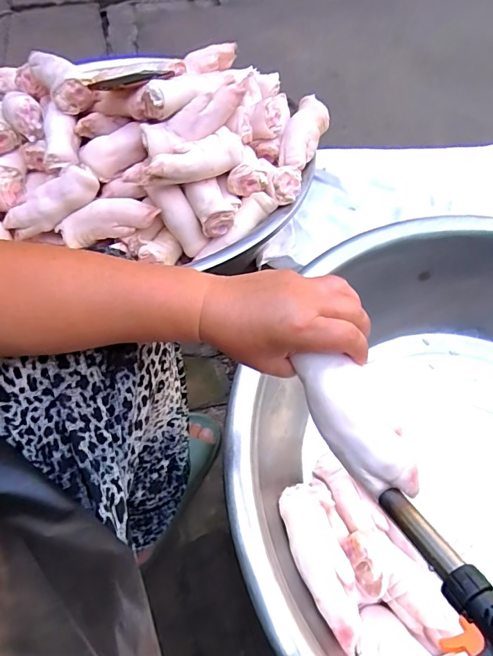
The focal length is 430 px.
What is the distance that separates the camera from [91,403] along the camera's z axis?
367 mm

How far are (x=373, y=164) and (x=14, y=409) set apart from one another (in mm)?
1019

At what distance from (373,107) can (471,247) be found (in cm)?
87.7

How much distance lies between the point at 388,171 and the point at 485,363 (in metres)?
0.536

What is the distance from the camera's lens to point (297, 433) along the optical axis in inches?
29.36

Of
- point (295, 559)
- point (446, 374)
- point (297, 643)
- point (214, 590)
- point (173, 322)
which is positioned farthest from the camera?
point (446, 374)

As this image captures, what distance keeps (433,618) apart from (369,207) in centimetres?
84.9

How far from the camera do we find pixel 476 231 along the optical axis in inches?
27.48

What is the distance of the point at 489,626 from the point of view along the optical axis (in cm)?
26.5

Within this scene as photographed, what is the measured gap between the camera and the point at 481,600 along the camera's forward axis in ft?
0.896

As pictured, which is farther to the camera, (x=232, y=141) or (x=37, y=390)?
(x=232, y=141)

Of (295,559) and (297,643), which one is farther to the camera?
(295,559)

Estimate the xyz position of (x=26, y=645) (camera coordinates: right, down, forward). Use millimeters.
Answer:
(-97, 140, 189)

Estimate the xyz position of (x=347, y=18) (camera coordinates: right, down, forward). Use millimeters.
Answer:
(362, -1111, 1539)

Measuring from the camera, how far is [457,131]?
4.398ft

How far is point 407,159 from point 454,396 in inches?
24.61

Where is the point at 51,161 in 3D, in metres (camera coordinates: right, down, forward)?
(-0.327, -0.280, 0.719)

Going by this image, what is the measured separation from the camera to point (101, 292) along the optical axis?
317 mm

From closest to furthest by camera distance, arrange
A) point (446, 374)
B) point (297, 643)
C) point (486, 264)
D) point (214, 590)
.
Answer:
1. point (297, 643)
2. point (214, 590)
3. point (486, 264)
4. point (446, 374)

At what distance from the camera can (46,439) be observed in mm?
356

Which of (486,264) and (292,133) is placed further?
(292,133)

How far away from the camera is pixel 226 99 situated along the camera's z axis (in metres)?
0.718

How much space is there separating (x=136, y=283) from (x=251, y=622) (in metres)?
0.551
